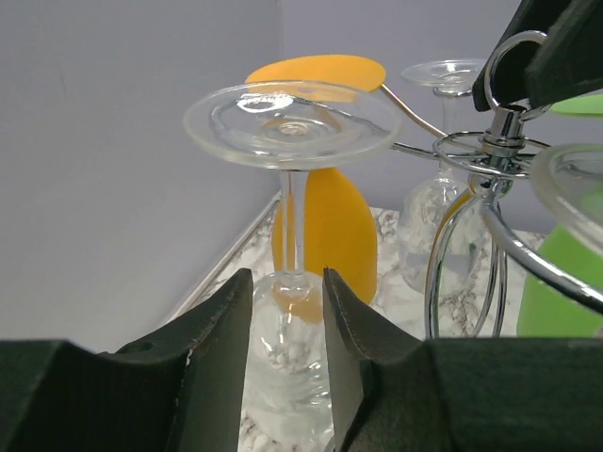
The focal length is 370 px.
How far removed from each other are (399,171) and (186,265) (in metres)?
0.49

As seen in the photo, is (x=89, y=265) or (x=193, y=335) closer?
(x=193, y=335)

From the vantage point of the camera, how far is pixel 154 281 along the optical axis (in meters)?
0.48

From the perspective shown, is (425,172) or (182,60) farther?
(425,172)

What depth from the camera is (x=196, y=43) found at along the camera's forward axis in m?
0.48

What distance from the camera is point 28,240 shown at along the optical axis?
306mm

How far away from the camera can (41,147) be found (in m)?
0.30

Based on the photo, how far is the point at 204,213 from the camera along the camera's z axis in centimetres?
58.1

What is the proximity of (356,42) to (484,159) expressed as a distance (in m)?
0.63

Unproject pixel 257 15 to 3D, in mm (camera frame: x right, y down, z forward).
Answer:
(-81, -370, 631)

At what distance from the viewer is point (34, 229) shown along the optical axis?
1.011ft

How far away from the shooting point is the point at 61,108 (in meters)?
0.31

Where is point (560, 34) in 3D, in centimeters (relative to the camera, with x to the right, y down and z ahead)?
(8.7, -6.7, 12.5)

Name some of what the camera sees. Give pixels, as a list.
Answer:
- silver wine glass rack (490,151)
- clear wine glass (292,122)

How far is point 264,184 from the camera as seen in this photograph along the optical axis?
2.643 ft

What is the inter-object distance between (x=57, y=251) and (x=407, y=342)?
35.6 centimetres

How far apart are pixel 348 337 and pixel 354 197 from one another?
198mm

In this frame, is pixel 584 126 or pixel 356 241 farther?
pixel 584 126
